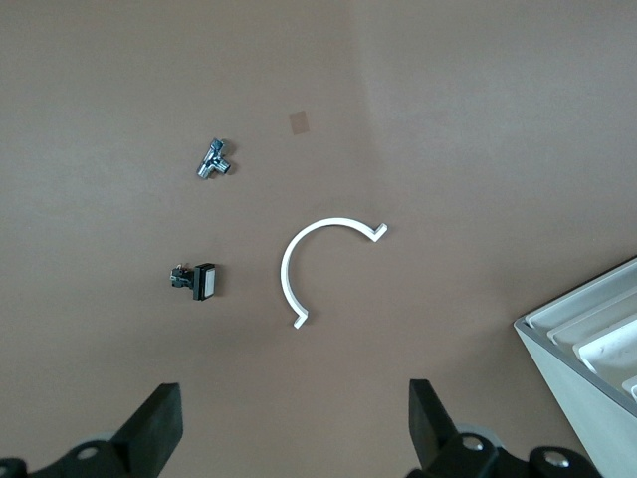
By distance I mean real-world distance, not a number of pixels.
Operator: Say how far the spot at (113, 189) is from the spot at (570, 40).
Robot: 26.9 inches
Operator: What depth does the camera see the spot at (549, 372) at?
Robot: 20.6 inches
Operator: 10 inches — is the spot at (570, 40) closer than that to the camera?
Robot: no
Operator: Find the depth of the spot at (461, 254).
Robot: 22.3 inches
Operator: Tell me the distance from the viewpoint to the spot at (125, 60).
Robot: 21.7 inches
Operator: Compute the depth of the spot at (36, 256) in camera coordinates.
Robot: 23.5 inches
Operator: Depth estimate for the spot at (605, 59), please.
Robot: 20.6 inches
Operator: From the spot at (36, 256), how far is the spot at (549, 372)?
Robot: 30.6 inches
